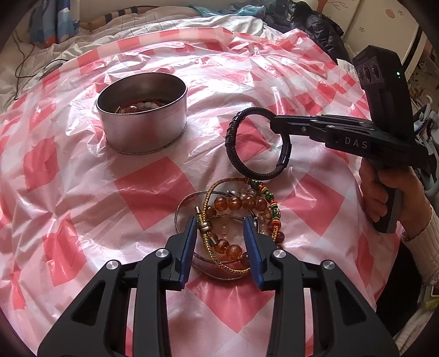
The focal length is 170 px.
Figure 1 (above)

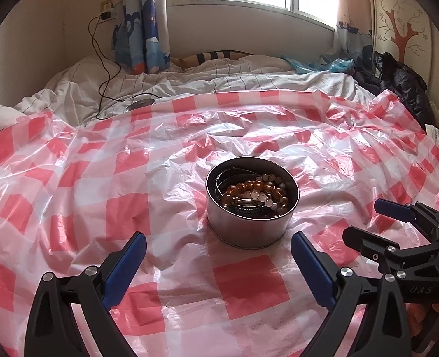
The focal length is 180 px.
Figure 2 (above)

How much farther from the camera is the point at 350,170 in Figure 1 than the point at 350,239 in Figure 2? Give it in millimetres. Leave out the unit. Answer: 56
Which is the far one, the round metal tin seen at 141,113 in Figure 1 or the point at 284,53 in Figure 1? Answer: point at 284,53 in Figure 1
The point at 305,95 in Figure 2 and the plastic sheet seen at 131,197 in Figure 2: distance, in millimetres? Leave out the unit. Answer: 499
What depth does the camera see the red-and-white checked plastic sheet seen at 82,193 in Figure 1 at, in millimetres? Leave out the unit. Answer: 116
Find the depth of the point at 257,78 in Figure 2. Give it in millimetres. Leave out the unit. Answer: 592
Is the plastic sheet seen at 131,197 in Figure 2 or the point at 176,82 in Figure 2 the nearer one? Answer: plastic sheet seen at 131,197 in Figure 2
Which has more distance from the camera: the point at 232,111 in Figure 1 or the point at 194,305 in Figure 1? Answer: point at 232,111 in Figure 1
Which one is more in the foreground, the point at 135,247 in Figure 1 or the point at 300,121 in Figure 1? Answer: point at 135,247 in Figure 1
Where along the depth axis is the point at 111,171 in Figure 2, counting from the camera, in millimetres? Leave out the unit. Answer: 233
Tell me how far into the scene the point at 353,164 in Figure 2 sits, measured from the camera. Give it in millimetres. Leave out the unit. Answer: 251
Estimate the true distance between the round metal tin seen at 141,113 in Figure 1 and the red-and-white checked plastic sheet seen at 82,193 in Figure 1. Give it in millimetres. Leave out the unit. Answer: 89
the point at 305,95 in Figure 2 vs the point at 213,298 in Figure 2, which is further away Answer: point at 305,95 in Figure 2
